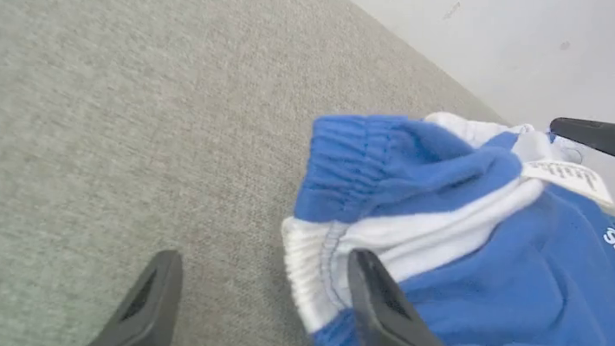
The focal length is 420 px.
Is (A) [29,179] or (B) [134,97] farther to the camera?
(B) [134,97]

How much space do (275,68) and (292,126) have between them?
0.102 ft

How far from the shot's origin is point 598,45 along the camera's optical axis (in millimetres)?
486

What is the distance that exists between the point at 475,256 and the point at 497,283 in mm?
12

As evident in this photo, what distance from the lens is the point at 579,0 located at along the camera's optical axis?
0.453m

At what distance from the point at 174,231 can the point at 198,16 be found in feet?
0.322

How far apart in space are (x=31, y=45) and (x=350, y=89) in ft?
0.442

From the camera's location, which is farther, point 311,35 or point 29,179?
point 311,35

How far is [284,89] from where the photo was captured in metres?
0.179

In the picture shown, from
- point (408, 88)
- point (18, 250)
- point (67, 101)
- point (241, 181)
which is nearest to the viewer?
point (18, 250)

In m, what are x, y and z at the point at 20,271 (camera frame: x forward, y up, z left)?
(0.088, -0.021, 0.063)

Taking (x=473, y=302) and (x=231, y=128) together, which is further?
(x=231, y=128)

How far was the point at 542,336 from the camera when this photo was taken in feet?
0.414

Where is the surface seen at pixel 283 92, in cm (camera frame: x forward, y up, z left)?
(17.8, 3.2, 1.0)

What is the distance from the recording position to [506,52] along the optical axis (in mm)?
501

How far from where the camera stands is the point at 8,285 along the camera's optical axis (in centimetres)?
8.5

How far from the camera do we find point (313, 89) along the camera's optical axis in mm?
193

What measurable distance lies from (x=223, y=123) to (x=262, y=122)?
0.057 ft

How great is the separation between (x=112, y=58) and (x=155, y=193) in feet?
0.162

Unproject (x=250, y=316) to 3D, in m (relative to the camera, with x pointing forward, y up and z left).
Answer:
(0.113, -0.040, 0.016)

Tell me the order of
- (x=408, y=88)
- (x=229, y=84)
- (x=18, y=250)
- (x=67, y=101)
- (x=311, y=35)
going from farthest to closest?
1. (x=408, y=88)
2. (x=311, y=35)
3. (x=229, y=84)
4. (x=67, y=101)
5. (x=18, y=250)

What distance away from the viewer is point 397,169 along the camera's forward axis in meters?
0.113

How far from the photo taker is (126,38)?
144mm
